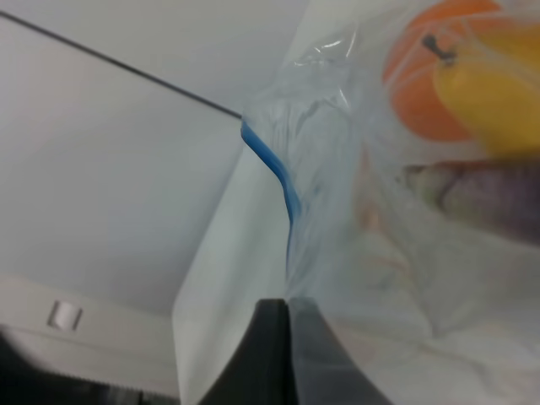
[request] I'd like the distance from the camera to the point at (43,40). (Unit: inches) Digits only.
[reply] 25.4
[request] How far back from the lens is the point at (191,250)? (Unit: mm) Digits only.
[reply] 821
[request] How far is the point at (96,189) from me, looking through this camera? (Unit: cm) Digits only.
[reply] 74.5
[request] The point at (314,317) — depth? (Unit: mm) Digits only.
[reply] 106
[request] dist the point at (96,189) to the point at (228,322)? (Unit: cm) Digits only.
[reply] 31.6
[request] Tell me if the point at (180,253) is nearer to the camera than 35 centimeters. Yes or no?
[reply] No
